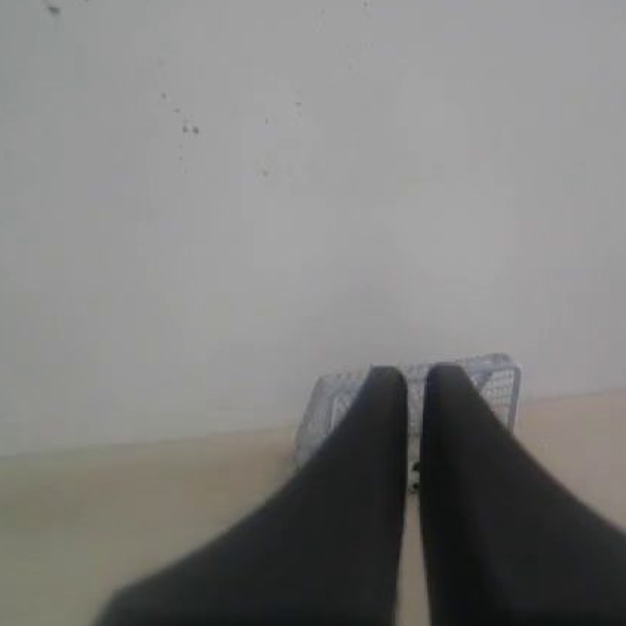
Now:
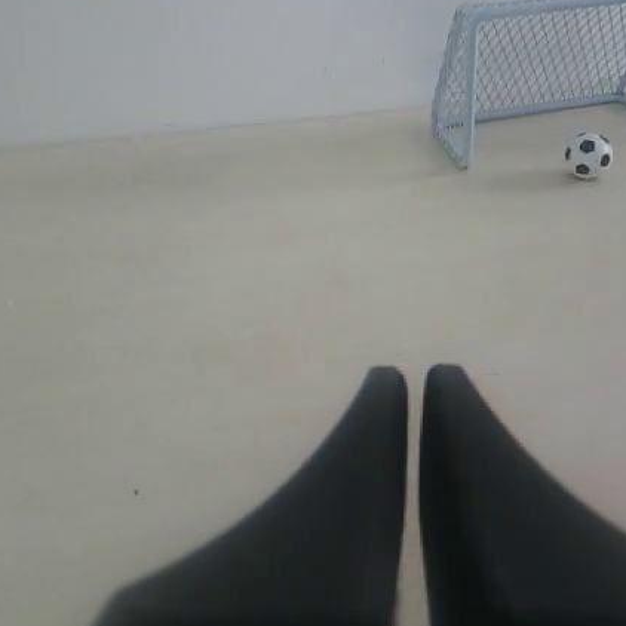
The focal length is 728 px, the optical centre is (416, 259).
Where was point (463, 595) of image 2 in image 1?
on the gripper
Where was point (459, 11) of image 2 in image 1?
[321, 379]
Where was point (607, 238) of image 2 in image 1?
hidden
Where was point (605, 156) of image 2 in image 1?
hidden
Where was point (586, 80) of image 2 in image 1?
hidden
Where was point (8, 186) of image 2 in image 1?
out of view
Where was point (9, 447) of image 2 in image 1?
out of view
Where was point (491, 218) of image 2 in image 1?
hidden
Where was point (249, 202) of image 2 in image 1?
[114, 545]
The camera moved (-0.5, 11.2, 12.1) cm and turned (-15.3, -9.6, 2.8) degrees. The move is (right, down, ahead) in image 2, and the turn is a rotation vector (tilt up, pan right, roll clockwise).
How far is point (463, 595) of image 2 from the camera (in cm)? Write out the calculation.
Same point in image 1: it moves with the camera, so can't triangulate
Depth ≈ 6.3 cm
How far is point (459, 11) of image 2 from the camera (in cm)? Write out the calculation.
Same point in image 1: (321, 379)
Lens distortion: small
With the camera's turn undone = (321, 379) rotated by (15.3, 9.6, -2.8) degrees = (446, 184)
Shift in y = 184 - 11 = 173 px
Pixels from centre = 184 - 259 = -75 px
Depth = (focal length · move down - pixels from centre · move ahead) / shift = (728 · 11.2 - (-75) · 12.1) / 173 = (8153.6 - (-907.5)) / 173 = 9061.1 / 173 = 52.4 cm
